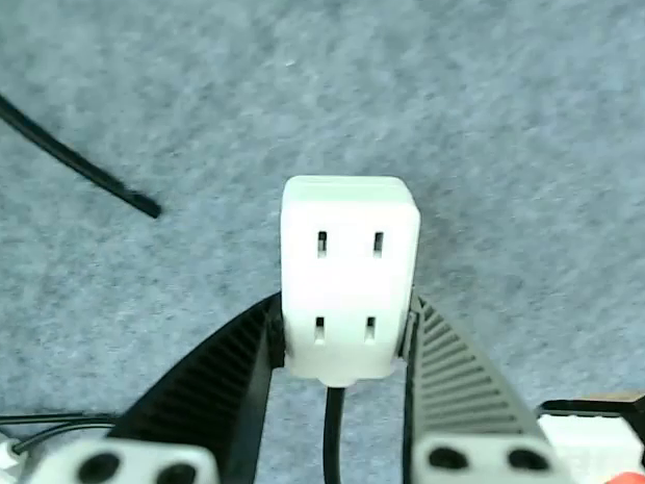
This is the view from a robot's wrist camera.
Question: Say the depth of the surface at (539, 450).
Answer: Its depth is about 0.076 m.

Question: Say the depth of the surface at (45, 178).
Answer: Its depth is about 0.139 m.

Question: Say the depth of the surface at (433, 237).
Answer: Its depth is about 0.168 m.

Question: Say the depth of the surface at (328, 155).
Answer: Its depth is about 0.144 m.

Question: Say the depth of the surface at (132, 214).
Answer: Its depth is about 0.149 m.

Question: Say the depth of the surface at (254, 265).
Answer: Its depth is about 0.166 m.

